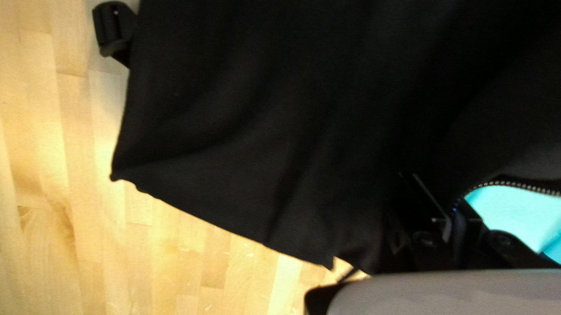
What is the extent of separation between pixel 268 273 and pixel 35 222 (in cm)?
26.2

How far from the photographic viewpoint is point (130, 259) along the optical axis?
0.396 meters

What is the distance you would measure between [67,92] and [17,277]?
252mm

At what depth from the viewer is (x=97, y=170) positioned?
1.153ft

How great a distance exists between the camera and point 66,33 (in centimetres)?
30.2

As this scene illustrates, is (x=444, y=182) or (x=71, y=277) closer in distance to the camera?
(x=444, y=182)

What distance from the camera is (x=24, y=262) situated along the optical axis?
0.399m

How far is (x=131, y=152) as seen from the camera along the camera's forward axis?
0.742ft

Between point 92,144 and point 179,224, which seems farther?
point 179,224

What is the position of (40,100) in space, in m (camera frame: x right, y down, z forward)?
(-0.222, -0.053, 0.325)

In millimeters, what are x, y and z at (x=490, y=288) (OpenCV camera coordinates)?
(46, 29, 76)

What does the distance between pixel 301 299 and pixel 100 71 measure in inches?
12.95

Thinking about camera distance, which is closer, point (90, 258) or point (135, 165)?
point (135, 165)

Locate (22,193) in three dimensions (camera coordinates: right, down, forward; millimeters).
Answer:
(-271, 38, 363)

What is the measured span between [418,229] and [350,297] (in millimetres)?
55

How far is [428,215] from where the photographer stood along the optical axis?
0.123 metres

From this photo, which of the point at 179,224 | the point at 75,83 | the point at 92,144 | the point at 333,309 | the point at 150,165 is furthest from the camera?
the point at 179,224

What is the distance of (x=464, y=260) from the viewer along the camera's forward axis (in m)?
0.117

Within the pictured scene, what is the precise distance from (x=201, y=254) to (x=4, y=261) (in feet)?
0.762

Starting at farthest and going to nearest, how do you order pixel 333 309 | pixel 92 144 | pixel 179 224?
pixel 179 224 → pixel 92 144 → pixel 333 309

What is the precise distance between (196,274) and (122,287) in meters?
0.094

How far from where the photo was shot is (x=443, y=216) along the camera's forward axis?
120 mm

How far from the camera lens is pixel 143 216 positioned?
372 mm
